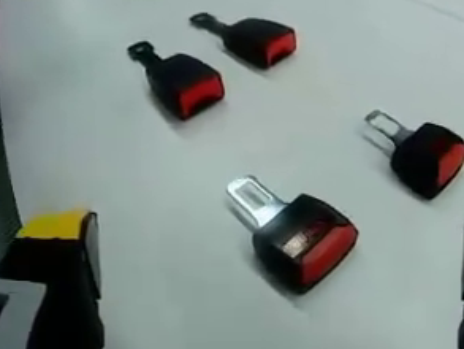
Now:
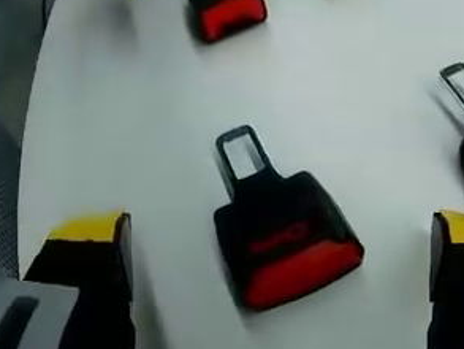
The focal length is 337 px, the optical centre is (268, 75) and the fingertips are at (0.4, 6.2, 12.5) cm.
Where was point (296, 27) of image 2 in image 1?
[248, 100]
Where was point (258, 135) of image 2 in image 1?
[258, 179]
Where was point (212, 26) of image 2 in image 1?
[186, 106]
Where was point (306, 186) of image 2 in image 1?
[308, 200]
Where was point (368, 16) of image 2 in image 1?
[300, 86]
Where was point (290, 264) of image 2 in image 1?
[319, 248]
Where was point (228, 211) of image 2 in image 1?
[263, 229]
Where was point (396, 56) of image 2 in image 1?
[329, 112]
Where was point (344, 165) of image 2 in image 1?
[318, 188]
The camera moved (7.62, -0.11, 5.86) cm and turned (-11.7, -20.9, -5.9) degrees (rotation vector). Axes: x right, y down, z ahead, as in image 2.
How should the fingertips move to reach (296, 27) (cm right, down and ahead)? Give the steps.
Match in image 1: (248, 100)
Lens distortion: small
Corrected for the turn = (248, 100) rotated by (11.7, 20.9, 5.9) degrees = (376, 34)
Disparity in x = 376 − 296 = 80 px
Pixels from centre = 376 − 268 = 108 px
Depth = (focal length × move right − pixels from centre × move ahead) / disparity = (337 × 7.62 − 108 × 5.86) / 80 = (2567.94 − 632.88) / 80 = 1935.06 / 80 = 24.2 cm
Right of the camera = (x − centre x) × depth / focal length = (296 − 268) × 24.2 / 337 = 2.0 cm
Down from the camera = (y − centre y) × depth / focal length = (27 − 75) × 24.2 / 337 = -3.4 cm
From the fingertips = (right, down, depth) − fingertips = (2.0, -3.4, 24.2) − (0.4, 6.2, 12.5) = (1.6, -9.6, 11.7) cm
Would the fingertips close on that exact spot? no
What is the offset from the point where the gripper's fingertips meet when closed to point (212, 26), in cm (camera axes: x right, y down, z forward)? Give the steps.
Match in image 1: (186, 106)
Lens distortion: small
Corrected for the turn = (186, 106) rotated by (11.7, 20.9, 5.9) degrees = (312, 34)
Disparity in x = 312 − 212 = 100 px
Pixels from centre = 312 − 268 = 44 px
Depth = (focal length × move right − pixels from centre × move ahead) / disparity = (337 × 7.62 − 44 × 5.86) / 100 = (2567.94 − 257.84) / 100 = 2310.1 / 100 = 23.1 cm
Right of the camera = (x − centre x) × depth / focal length = (212 − 268) × 23.1 / 337 = -3.8 cm
Down from the camera = (y − centre y) × depth / focal length = (26 − 75) × 23.1 / 337 = -3.4 cm
From the fingertips = (right, down, depth) − fingertips = (-3.8, -3.4, 23.1) − (0.4, 6.2, 12.5) = (-4.2, -9.6, 10.6) cm
Would the fingertips close on that exact spot? no
